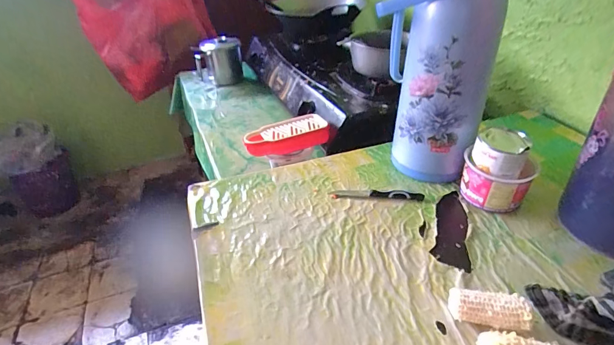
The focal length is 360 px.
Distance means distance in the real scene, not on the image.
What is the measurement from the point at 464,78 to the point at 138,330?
4.197ft

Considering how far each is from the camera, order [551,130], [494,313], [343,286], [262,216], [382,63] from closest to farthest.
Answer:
[494,313], [343,286], [262,216], [551,130], [382,63]

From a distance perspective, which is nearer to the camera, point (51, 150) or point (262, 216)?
point (262, 216)

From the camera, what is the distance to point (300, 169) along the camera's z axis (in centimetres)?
67.5

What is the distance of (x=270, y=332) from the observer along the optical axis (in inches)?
16.11

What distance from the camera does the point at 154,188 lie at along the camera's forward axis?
6.429ft

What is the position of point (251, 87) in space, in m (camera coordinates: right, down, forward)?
(-0.190, -0.289, 1.231)

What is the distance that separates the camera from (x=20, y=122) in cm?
172.2

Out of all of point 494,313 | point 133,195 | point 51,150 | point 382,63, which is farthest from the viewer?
point 133,195

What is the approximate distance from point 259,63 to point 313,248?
0.93 m

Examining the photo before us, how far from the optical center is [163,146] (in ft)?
6.08

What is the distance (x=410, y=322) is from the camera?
0.42m

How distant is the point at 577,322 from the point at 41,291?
1719 millimetres

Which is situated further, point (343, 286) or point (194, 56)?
point (194, 56)

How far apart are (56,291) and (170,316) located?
52.2 cm

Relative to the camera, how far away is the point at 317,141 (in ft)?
2.49

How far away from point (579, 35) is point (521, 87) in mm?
170

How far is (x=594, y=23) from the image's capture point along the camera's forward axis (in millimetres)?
701

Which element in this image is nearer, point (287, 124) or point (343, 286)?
point (343, 286)

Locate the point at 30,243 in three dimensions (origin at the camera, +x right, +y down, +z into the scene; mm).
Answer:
(-1227, 315, 1602)

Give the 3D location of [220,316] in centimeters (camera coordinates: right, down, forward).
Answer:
(-10.2, 17.1, 42.8)

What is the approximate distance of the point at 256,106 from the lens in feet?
3.76

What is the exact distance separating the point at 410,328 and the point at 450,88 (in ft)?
1.13
